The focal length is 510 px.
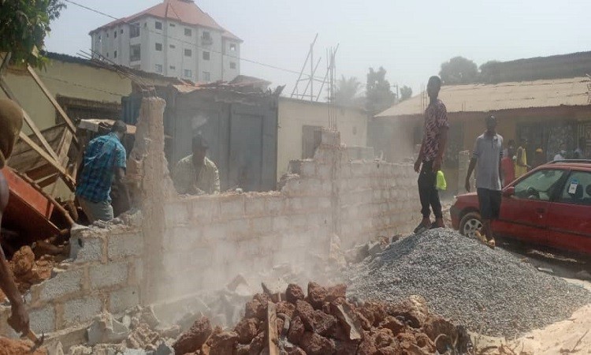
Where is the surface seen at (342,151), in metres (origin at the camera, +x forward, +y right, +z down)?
(7.60, 0.70, -0.40)

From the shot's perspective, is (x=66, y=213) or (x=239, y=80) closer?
(x=66, y=213)

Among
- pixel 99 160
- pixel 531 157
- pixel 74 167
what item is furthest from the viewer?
pixel 531 157

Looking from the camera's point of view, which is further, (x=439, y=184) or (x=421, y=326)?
(x=439, y=184)

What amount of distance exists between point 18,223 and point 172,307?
180 cm

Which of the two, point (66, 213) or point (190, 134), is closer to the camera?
point (66, 213)

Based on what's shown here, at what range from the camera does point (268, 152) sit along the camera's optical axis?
1168cm

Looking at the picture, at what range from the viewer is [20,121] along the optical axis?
9.70ft

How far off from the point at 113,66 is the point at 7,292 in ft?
33.3

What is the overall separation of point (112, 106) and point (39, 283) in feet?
33.7

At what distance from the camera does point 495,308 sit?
5.37 metres

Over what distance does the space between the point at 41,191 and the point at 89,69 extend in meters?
8.58

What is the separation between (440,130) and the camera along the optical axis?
6723 mm

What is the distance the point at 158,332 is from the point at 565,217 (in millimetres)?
6286

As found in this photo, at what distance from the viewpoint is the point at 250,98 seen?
1108 cm

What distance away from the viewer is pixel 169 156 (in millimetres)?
9164

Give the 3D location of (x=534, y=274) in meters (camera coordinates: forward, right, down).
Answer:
(6.23, 2.93, 1.19)

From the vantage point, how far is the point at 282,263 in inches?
248

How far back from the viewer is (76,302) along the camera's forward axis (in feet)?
13.3

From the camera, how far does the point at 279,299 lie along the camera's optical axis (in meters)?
4.60

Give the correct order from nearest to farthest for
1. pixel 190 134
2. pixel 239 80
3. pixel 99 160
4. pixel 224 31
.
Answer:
pixel 99 160 → pixel 190 134 → pixel 239 80 → pixel 224 31

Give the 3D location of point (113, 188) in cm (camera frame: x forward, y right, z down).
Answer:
(573, -206, 13)

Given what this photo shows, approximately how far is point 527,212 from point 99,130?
6672mm
